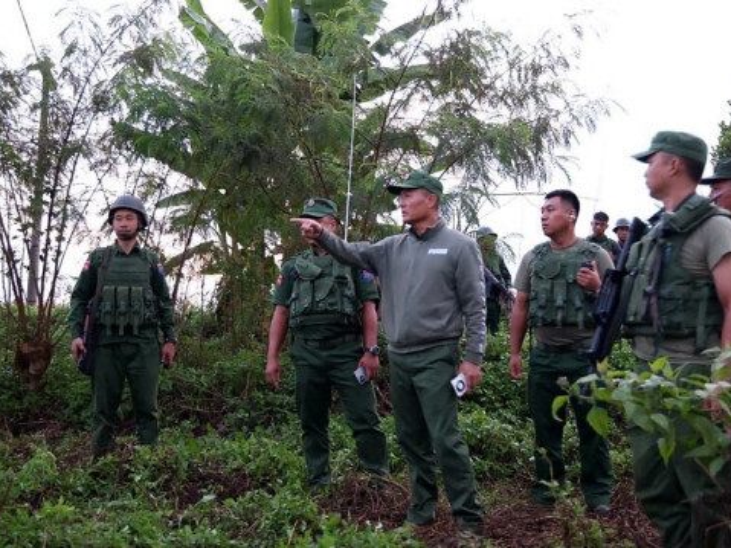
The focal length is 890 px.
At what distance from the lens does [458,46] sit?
8893 mm

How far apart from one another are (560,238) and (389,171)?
330cm

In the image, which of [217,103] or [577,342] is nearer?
[577,342]

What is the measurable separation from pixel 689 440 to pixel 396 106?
693cm

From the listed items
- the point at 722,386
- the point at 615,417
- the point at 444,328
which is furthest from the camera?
the point at 615,417

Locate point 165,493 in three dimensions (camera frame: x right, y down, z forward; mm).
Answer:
(-1324, 1455, 5907)

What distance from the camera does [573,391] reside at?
9.51 ft

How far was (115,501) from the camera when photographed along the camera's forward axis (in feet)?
18.4

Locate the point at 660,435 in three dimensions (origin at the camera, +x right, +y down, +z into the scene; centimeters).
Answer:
(102, 56, 306)

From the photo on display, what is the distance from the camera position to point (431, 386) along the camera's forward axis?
497cm

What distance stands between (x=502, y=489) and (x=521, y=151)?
3.88m

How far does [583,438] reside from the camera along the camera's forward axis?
571 cm

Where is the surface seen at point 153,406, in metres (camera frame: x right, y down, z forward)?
(-1.64, 1.02, 6.88)

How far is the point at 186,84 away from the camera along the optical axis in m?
9.60

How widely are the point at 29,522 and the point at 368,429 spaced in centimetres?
250

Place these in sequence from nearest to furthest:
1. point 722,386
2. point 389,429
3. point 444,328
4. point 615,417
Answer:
1. point 722,386
2. point 444,328
3. point 389,429
4. point 615,417

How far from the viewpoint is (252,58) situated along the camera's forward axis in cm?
971

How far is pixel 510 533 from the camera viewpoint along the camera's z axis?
203 inches

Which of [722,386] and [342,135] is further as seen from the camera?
[342,135]

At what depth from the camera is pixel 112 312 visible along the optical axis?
261 inches

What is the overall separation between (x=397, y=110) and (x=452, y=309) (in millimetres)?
4584

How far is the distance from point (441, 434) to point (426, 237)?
1152mm
